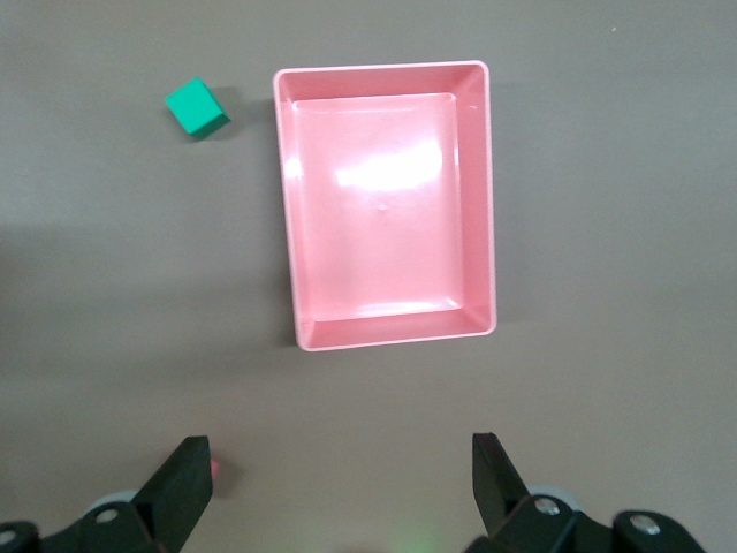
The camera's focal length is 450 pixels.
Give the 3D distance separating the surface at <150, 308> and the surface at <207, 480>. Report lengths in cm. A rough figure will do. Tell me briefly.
About 52 cm, straight-line.
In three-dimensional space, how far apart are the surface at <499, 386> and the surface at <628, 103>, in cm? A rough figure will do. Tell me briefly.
About 44 cm, straight-line.
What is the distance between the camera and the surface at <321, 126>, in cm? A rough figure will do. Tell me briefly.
It's roughly 58 cm from the lens.
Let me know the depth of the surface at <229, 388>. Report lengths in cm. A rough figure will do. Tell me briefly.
Estimated at 63 cm.
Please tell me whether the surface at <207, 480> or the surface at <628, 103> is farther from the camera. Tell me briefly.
The surface at <628, 103> sits farther back.
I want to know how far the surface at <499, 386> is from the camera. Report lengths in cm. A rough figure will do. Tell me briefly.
That's 67 cm.
